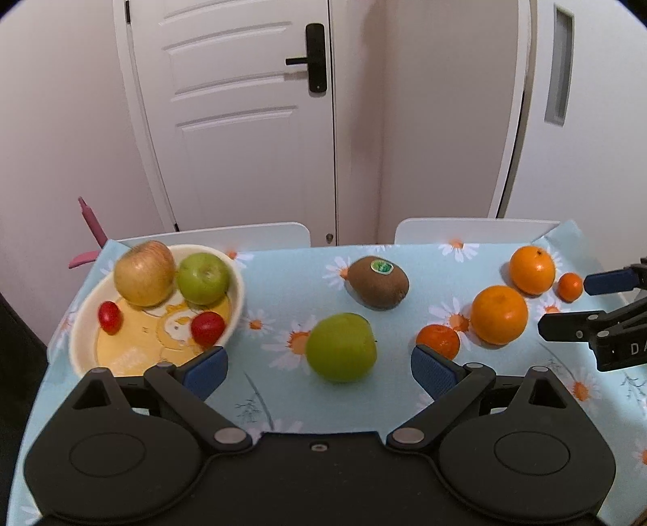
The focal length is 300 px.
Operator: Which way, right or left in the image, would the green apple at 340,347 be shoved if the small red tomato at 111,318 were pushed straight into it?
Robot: right
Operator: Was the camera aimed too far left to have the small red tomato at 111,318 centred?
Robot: no
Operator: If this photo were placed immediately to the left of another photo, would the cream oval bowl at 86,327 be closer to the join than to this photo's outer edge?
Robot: no
